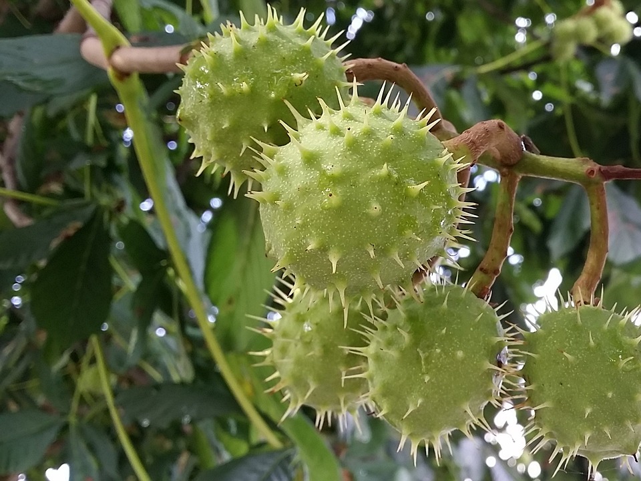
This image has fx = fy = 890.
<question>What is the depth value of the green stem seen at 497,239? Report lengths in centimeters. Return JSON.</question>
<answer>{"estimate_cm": 23.9}</answer>
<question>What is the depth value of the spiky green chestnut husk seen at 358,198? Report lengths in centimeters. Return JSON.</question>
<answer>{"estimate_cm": 19.2}</answer>
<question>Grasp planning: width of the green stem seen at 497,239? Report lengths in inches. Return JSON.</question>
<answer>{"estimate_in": 0.2}</answer>
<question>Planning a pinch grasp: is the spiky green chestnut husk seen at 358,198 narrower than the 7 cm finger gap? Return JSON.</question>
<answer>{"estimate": true}</answer>
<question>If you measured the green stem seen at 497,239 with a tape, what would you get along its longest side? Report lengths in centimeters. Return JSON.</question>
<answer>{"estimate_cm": 3.5}</answer>
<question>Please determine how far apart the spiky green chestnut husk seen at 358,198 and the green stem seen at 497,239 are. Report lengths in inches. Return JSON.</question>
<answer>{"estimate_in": 2.3}</answer>
